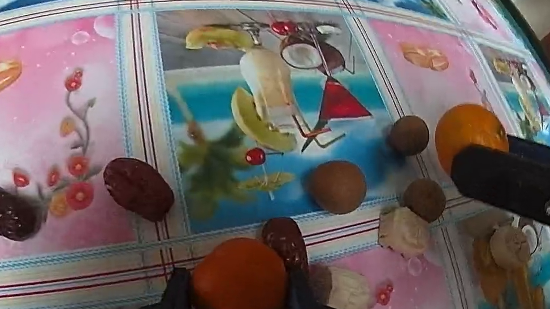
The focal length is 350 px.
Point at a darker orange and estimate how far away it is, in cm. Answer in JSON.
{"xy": [239, 292], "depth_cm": 10.3}
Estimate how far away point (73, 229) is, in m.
0.127
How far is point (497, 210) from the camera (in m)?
0.183
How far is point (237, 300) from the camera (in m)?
0.103
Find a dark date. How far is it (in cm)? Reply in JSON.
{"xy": [285, 243], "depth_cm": 13.1}
